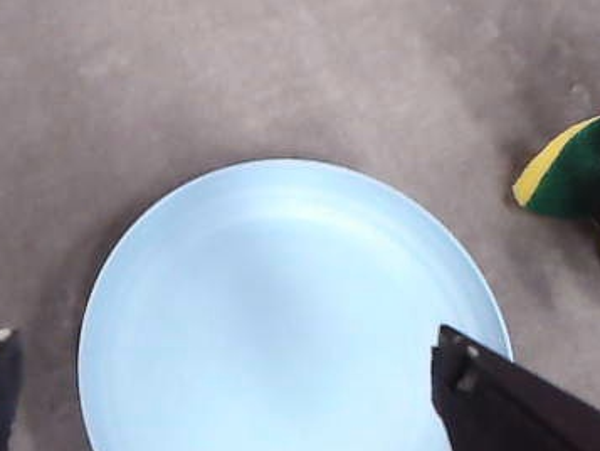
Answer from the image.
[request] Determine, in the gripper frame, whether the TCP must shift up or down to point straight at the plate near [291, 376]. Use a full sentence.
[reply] In the gripper frame, pointing straight at the plate near [291, 376] requires the gripper to move down.
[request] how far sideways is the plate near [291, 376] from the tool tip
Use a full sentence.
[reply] The side-to-side move that centers the gripper on the plate near [291, 376] is 3.1 cm to the right.
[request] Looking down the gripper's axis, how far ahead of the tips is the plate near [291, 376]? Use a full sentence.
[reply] For the fingertips to be even with the plate near [291, 376], the arm must advance 20.5 cm.
